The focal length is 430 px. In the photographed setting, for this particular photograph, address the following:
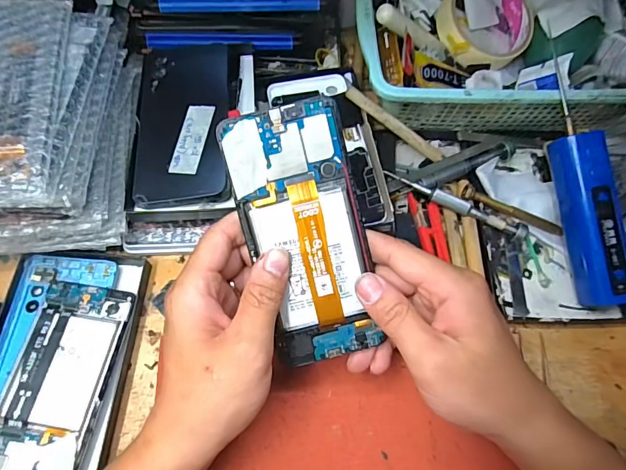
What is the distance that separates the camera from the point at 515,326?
0.345 meters

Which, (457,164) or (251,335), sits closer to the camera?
(251,335)

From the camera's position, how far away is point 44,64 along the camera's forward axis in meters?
0.296

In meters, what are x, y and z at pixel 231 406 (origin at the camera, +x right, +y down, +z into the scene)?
(-0.043, 0.091, 0.227)

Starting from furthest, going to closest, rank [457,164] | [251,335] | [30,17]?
[457,164] > [30,17] > [251,335]

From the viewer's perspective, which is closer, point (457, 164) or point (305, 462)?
point (305, 462)

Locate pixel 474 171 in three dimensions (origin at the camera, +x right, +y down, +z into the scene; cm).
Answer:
(14.1, -5.6, 37.8)

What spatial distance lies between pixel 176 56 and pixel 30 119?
15.9 cm

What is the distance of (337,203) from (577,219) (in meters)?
0.203

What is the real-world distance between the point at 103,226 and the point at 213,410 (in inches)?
6.90

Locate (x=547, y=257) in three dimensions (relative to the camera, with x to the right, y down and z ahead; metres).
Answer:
(0.198, 0.019, 0.367)

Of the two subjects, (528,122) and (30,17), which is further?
(528,122)

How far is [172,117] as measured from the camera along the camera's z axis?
14.29 inches

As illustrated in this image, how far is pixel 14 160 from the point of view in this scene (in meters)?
0.263

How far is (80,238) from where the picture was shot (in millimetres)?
319

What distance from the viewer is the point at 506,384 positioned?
23.0cm

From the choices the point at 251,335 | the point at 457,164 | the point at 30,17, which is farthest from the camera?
the point at 457,164

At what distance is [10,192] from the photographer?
0.259 meters

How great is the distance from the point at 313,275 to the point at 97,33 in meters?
0.252

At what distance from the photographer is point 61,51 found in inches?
12.08

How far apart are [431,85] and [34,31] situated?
0.306m

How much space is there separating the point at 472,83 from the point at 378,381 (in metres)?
0.252

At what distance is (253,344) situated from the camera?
23.2 cm
